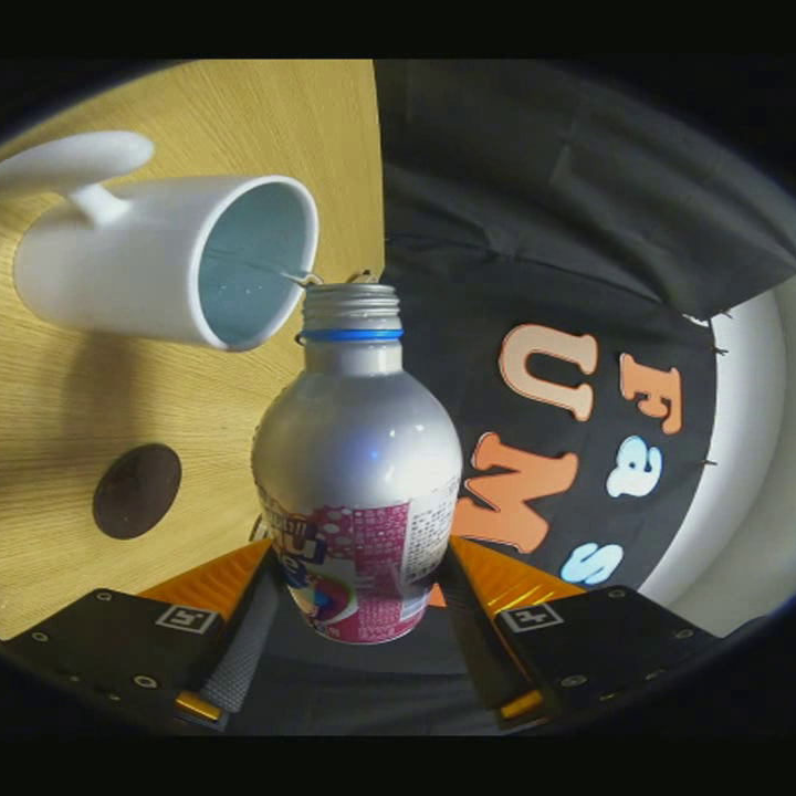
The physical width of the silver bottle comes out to 6 cm.
